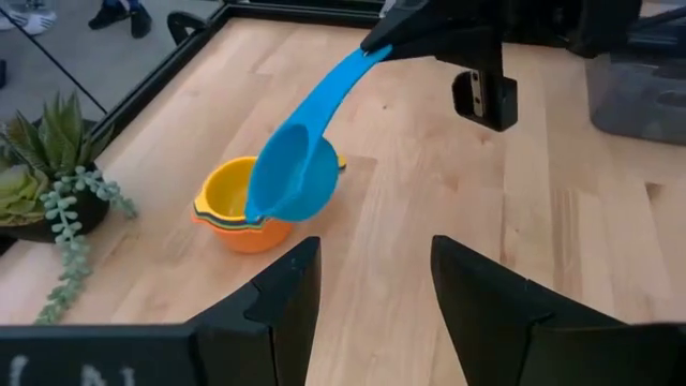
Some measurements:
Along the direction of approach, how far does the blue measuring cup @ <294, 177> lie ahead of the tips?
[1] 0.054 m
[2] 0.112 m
2
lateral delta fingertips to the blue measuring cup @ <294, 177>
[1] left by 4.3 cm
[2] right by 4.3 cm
1
